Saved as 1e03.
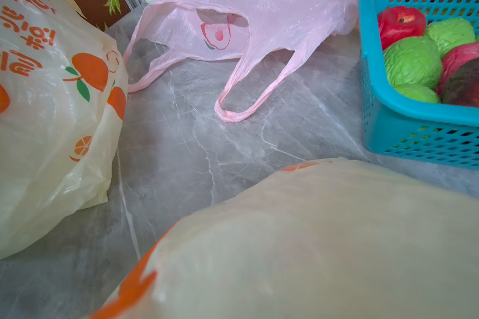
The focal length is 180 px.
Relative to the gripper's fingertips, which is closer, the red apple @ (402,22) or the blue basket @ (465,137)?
the blue basket
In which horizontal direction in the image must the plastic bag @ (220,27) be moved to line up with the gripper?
right
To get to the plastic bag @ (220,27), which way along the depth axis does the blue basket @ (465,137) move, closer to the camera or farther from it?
farther
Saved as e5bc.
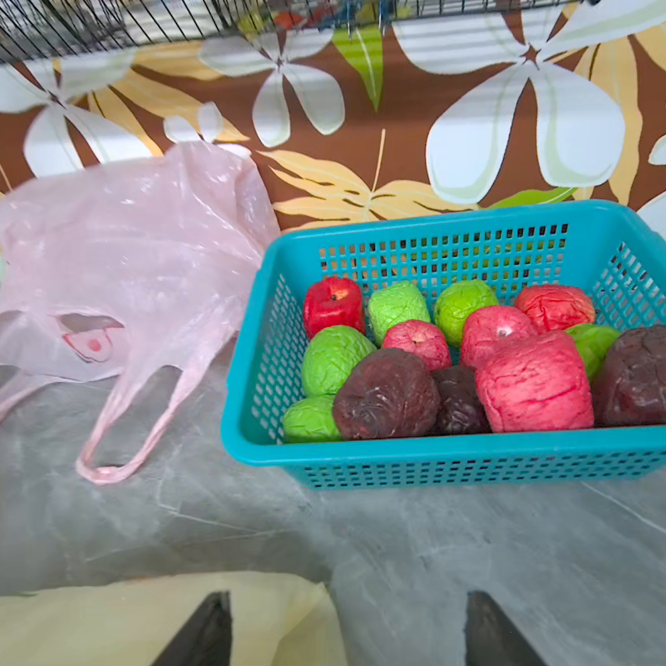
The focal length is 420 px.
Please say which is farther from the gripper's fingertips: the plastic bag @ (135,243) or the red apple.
the plastic bag
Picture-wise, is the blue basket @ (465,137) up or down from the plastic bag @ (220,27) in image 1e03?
down
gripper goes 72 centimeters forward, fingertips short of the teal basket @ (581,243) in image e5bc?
no
